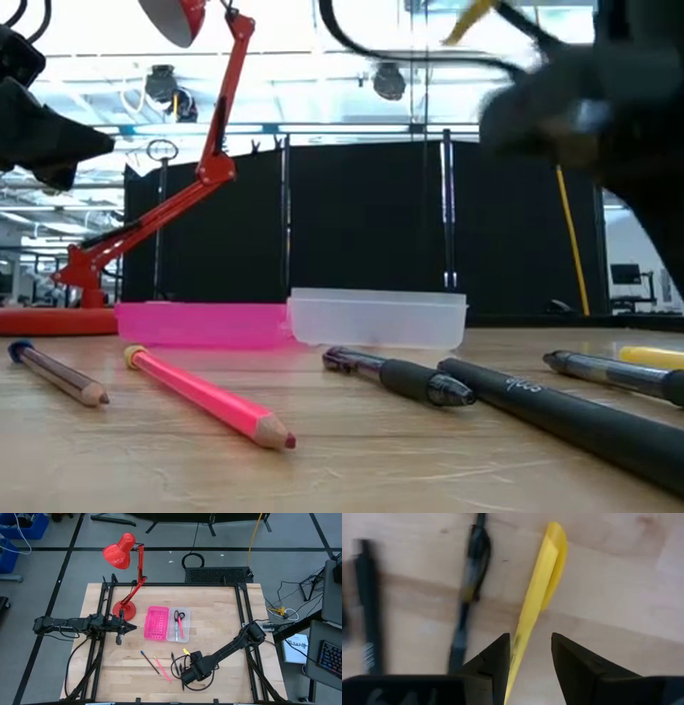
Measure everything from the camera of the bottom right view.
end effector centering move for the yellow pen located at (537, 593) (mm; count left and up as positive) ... [-4, +26]
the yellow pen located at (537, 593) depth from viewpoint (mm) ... 111
